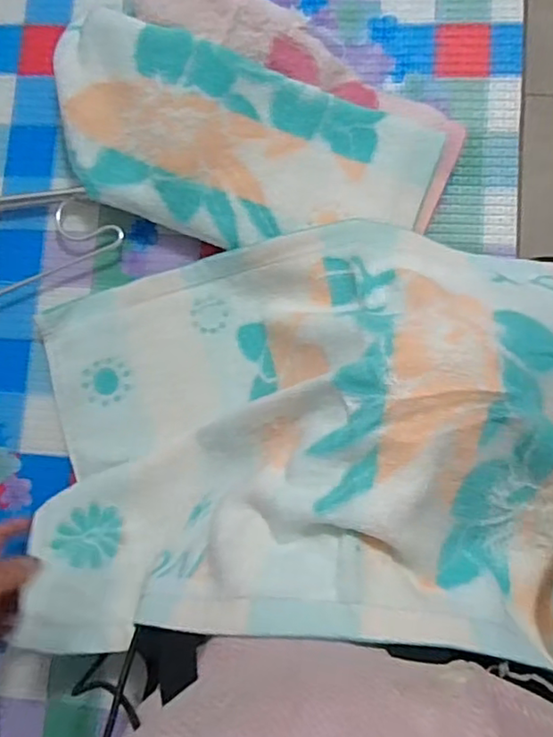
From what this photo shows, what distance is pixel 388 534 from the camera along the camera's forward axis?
388 mm

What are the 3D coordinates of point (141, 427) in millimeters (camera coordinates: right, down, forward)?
(-125, 54, 567)

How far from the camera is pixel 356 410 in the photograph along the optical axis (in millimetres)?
406

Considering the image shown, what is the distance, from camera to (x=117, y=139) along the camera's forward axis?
559 mm

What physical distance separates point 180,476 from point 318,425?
163mm

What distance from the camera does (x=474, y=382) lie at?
0.392 metres

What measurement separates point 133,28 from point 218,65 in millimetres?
84

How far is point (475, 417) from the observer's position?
398 millimetres

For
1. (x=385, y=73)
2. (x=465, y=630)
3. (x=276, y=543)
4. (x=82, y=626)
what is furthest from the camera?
(x=385, y=73)

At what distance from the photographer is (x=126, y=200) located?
0.562 metres

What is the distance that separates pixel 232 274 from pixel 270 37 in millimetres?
211

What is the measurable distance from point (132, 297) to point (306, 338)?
0.193 m

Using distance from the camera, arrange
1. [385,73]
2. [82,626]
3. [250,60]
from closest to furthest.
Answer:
[82,626] < [250,60] < [385,73]

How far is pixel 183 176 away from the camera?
55.3 centimetres

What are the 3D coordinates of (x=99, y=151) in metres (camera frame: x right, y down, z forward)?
(-0.162, -0.198, 0.564)

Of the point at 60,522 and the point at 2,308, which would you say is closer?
the point at 60,522

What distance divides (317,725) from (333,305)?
1.184 ft

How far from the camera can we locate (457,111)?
59.0 cm

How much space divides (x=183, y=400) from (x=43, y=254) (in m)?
0.207

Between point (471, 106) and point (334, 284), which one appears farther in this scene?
point (471, 106)

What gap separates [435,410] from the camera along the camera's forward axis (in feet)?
1.266

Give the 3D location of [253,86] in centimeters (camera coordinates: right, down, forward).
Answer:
(-2.0, -24.5, 54.5)

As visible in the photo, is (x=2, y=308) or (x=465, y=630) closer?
(x=465, y=630)
